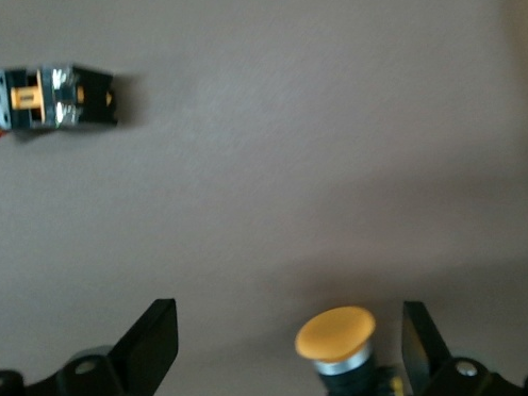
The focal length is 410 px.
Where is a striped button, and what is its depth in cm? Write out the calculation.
Position in the image: (42, 99)
Opposite edges: (40, 66), (48, 130)
Size in the image = √((48 − 40)² + (130 − 66)²) = 64 px
Real size ≈ 3.1 cm
Depth = focal length × real size ÷ size in the image = 410 × 3.1 ÷ 64 = 19.9 cm
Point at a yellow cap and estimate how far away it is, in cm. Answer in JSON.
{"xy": [336, 333], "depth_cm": 19.8}
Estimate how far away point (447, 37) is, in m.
0.202
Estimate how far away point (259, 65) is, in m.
0.216
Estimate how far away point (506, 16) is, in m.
0.196
